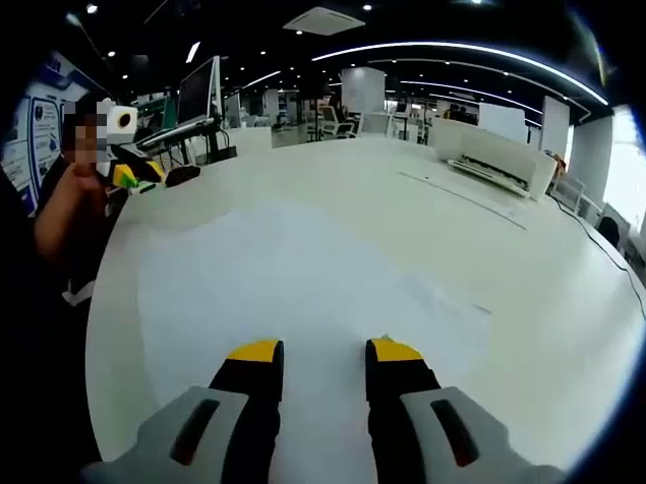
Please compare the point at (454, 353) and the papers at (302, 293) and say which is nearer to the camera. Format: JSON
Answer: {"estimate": "point at (454, 353)"}
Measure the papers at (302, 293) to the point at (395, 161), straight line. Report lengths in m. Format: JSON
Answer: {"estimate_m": 0.507}
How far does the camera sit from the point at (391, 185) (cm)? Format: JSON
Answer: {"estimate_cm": 36.1}
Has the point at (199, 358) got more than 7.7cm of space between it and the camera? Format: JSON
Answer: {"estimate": true}
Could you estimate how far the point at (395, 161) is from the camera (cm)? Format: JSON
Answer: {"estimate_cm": 53.6}
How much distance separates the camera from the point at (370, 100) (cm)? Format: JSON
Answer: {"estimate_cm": 502.1}
